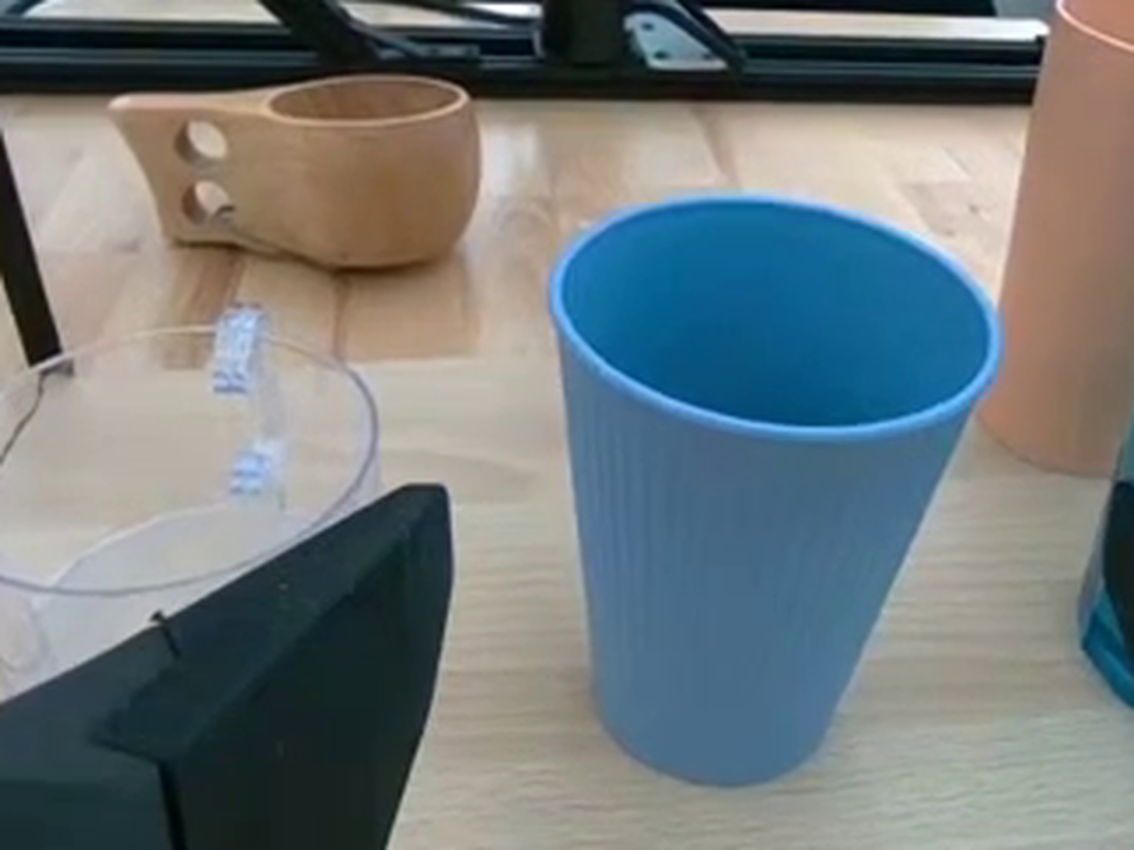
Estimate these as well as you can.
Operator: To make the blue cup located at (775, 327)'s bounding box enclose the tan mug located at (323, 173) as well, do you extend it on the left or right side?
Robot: left
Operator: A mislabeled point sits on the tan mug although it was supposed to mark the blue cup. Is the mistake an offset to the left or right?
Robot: left
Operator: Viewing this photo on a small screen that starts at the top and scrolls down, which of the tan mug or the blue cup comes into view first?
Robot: the tan mug
